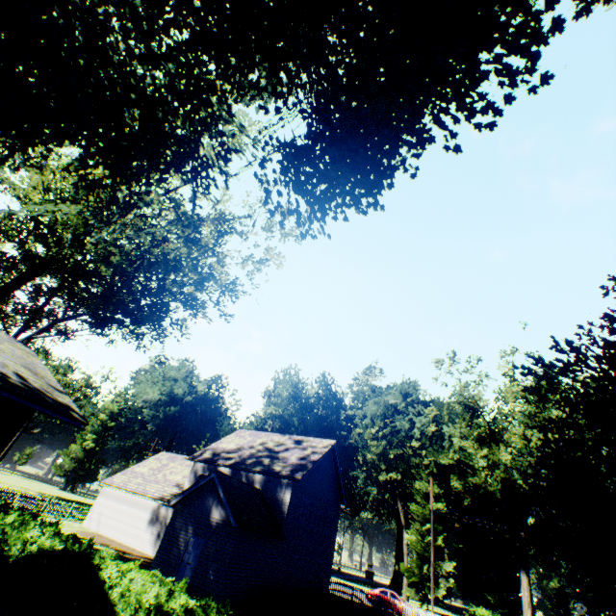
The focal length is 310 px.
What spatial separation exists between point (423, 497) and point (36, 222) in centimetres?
5659

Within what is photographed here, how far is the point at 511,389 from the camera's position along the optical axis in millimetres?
25891

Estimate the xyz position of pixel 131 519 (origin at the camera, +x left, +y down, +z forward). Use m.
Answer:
(15.03, 17.98, 26.22)

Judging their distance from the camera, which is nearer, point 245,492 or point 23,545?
point 23,545

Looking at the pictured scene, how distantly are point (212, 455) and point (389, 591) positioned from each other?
73.6 feet

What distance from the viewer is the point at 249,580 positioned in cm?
1764

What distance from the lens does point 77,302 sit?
18234 mm

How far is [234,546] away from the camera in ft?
55.2

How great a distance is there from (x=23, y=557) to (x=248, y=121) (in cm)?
1790

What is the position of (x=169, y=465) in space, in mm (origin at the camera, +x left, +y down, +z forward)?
(14504, 16526, 32344)

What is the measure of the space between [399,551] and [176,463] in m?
48.7

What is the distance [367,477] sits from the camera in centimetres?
6091

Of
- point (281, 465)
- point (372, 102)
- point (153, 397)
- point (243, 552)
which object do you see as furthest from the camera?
point (153, 397)

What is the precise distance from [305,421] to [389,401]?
61.6 ft

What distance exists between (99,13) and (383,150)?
9.48 metres

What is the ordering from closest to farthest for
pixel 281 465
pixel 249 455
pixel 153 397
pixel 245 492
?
pixel 245 492
pixel 281 465
pixel 249 455
pixel 153 397

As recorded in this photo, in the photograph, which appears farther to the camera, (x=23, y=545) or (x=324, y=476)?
(x=324, y=476)

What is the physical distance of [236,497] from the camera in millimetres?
18969

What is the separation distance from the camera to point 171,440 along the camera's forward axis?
75938 millimetres

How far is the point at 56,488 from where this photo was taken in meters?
68.7

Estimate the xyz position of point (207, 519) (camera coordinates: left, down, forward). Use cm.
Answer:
(596, 1253, 1827)

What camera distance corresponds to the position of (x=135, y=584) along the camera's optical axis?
26.8 feet

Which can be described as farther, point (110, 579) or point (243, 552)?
point (243, 552)
